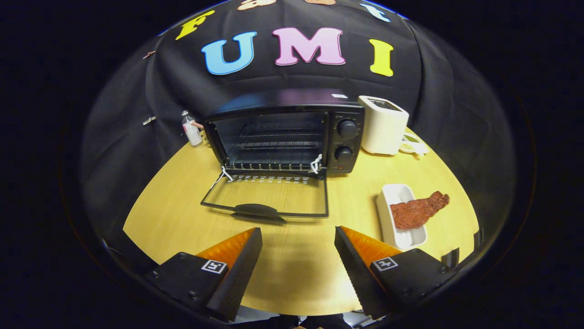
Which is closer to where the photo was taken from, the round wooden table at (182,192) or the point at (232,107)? The point at (232,107).
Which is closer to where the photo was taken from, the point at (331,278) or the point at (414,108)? The point at (331,278).
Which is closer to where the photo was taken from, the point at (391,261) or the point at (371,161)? The point at (391,261).
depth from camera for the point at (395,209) 22.1 centimetres.
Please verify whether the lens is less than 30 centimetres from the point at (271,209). Yes.
